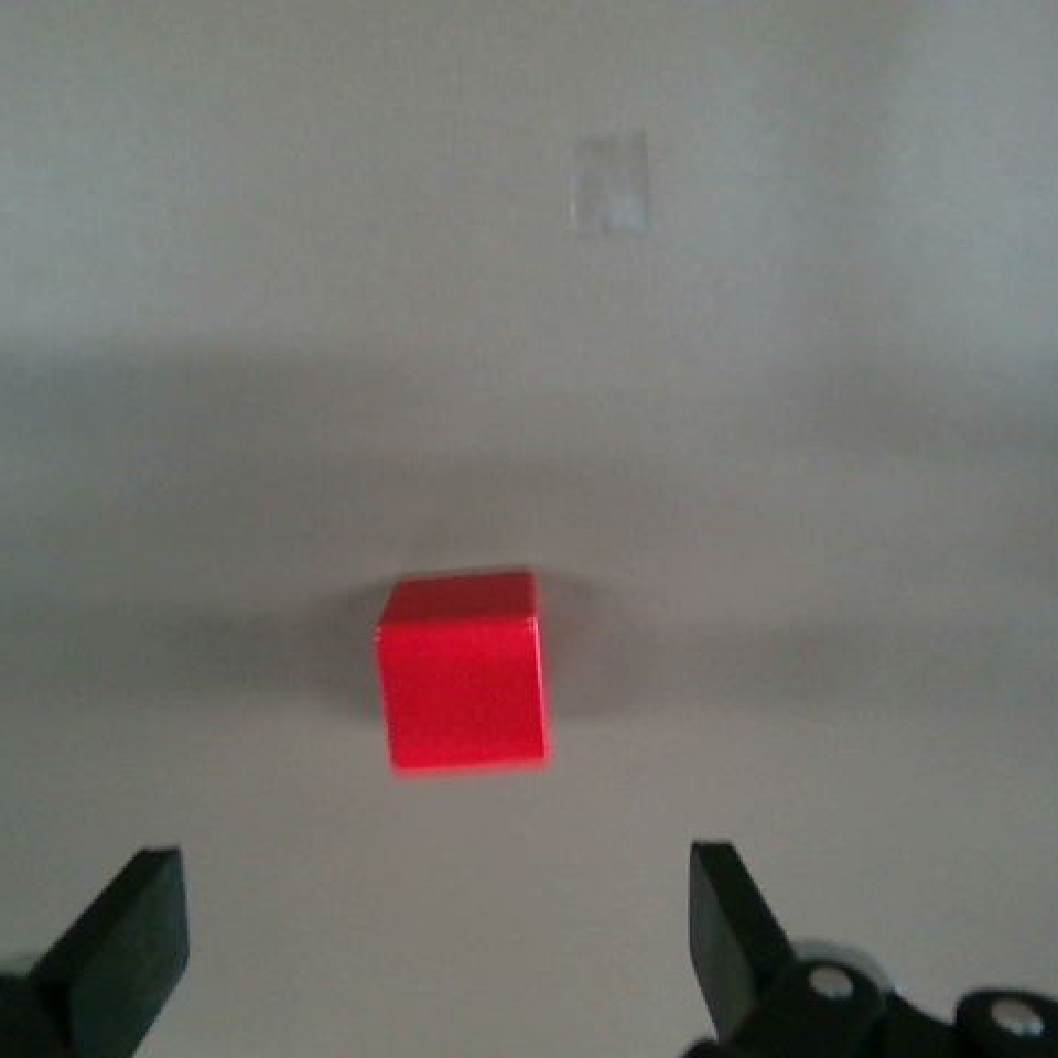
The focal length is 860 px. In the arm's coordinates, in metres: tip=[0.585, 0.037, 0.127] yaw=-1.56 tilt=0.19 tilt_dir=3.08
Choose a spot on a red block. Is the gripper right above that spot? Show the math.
Red block: pixel (457, 638)
Where the gripper would land: (465, 660)
Error right in the picture ≈ -0.002 m
Error up in the picture ≈ 0.007 m
Picture right, in the arm's axes = (cos(yaw), sin(yaw)) = (cos(-1.56), sin(-1.56)) = (0.011, -1.000)
Picture up, in the arm's axes = (-sin(yaw), cos(yaw)) = (1.000, 0.011)
Move = error right × picture right + error up × picture up = -0.002 × (0.011, -1.000) + 0.007 × (1.000, 0.011) = (0.007, 0.002) m
Target = tip + move = (0.585, 0.037) + (0.007, 0.002) = (0.592, 0.039) m
Distance to move = √(0.007² + 0.002²) = 0.007 m
Lined up (within 0.02 m)? 0.007 < 0.02, so yes
